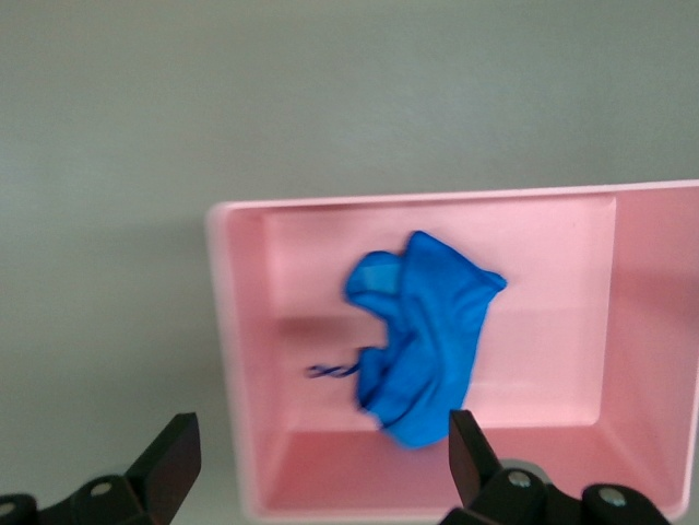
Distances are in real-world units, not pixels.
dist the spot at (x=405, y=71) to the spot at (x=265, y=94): 0.114m
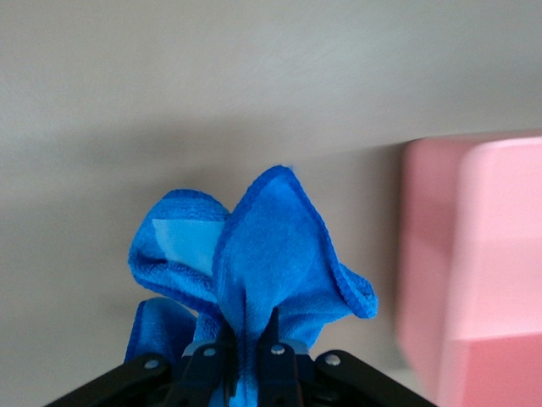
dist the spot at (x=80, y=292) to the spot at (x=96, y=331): 0.042m
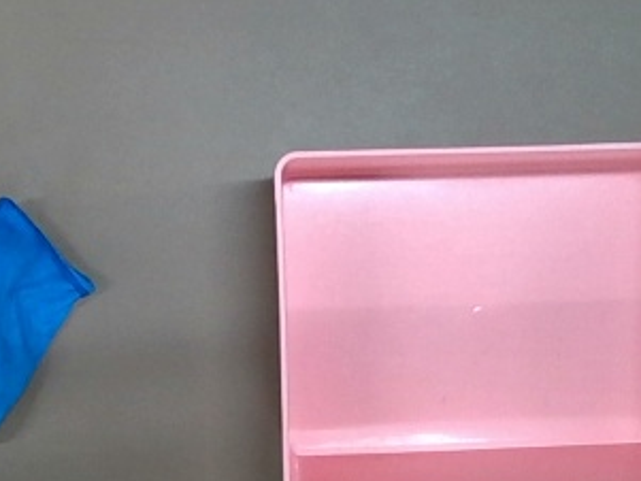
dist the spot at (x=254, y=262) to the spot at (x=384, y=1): 0.213m
